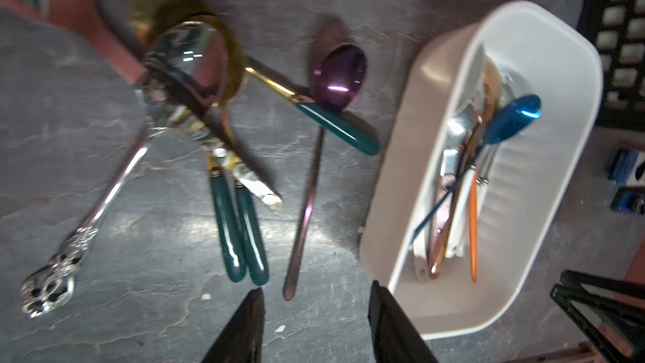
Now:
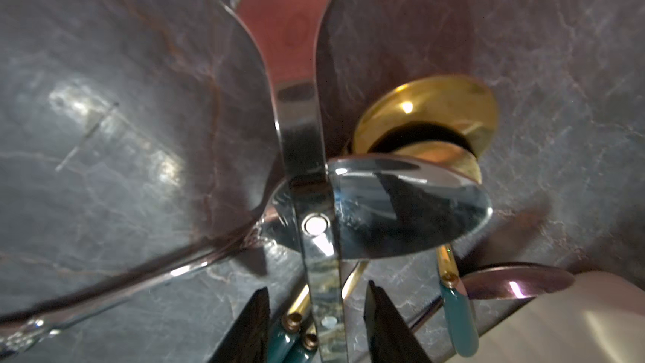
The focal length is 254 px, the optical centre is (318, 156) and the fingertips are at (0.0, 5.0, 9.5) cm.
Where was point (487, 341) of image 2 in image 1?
[398, 139]
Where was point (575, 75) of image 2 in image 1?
out of view
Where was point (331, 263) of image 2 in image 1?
[187, 113]
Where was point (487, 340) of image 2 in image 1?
[398, 137]
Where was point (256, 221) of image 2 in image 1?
[146, 121]
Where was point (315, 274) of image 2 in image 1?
[181, 125]
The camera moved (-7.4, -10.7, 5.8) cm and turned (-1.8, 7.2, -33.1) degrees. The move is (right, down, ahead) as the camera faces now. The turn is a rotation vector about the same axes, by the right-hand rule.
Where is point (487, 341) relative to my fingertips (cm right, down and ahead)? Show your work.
In image 1: (398, 139)
Lens distortion: small
With the camera's turn undone = (398, 139) rotated by (1.8, -7.2, 33.1) degrees = (364, 168)
Parallax in y = 168 - 341 = -173 px
Pixels from centre = 168 - 156 = 12 px
Depth = (focal length * move down - pixels from centre * move ahead) / parallax = (254 * (-10.7) - 12 * 5.8) / (-173) = (-2717.8 - 69.6) / (-173) = -2787.4 / (-173) = 16.1 cm
Right of the camera ~ 10.7 cm
Down from the camera ~ 11.0 cm
Offset = (right, down, depth) - fingertips = (10.7, 11.0, 16.1) - (0.0, 5.0, 9.5) = (10.7, 6.0, 6.6) cm
Between the fingers? no
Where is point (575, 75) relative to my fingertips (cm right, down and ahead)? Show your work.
In image 1: out of view, so can't triangulate
Depth ~ 9.5 cm
Right of the camera ~ 9.6 cm
Down from the camera ~ -2.8 cm
Offset = (right, down, depth) - fingertips = (9.6, -2.8, 9.5) - (0.0, 5.0, 9.5) = (9.6, -7.8, 0.0) cm
Between the fingers? no
